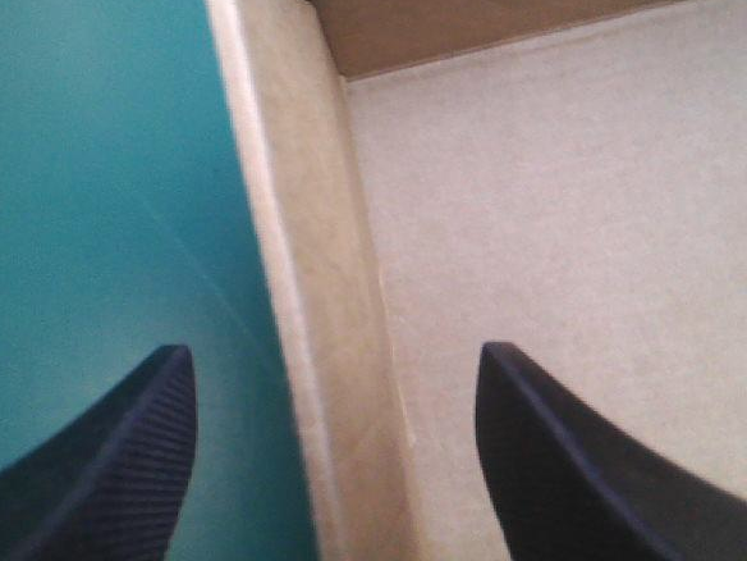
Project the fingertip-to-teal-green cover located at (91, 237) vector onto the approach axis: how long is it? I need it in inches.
Around 3.6 inches.
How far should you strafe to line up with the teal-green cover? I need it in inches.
3.1 inches left.
